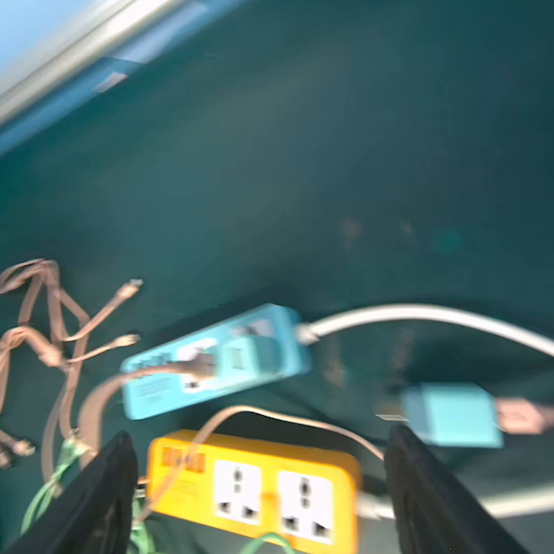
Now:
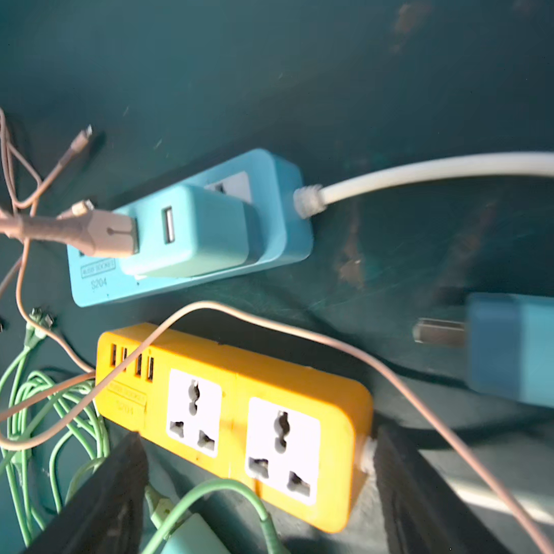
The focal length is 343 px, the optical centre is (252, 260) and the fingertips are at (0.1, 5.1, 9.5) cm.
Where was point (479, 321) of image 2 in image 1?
[409, 401]
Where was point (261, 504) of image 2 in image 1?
[294, 552]
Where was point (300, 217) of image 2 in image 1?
[303, 345]
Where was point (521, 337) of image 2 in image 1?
[429, 407]
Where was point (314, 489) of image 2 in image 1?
[332, 531]
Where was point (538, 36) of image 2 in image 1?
[415, 244]
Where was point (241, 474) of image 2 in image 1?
[278, 531]
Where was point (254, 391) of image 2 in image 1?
[283, 466]
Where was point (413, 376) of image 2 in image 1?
[382, 443]
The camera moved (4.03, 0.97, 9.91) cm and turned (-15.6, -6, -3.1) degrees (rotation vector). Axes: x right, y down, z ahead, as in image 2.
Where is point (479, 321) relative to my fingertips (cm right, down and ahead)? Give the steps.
Match in image 1: (409, 401)
Lens distortion: small, but non-square pixels can throw off triangulation
Depth by eye ≈ 10.7 cm
Right of the camera = (x − centre x) × depth ÷ focal length = (479 − 252) × 10.7 ÷ 343 = 7.1 cm
Down from the camera = (y − centre y) × depth ÷ focal length = (321 − 260) × 10.7 ÷ 343 = 1.9 cm
From the fingertips = (right, down, depth) − fingertips = (7.1, 1.9, 10.7) − (0.1, 5.1, 9.5) = (7.0, -3.2, 1.2) cm
Between the fingers? no
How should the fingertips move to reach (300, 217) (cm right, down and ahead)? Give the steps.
Match in image 1: (303, 345)
Lens distortion: small, but non-square pixels can throw off triangulation
Depth by eye ≈ 15.9 cm
Right of the camera ≈ 2.2 cm
Down from the camera ≈ -1.8 cm
From the fingertips = (right, down, depth) − fingertips = (2.2, -1.8, 15.9) − (0.1, 5.1, 9.5) = (2.1, -6.9, 6.4) cm
Between the fingers? no
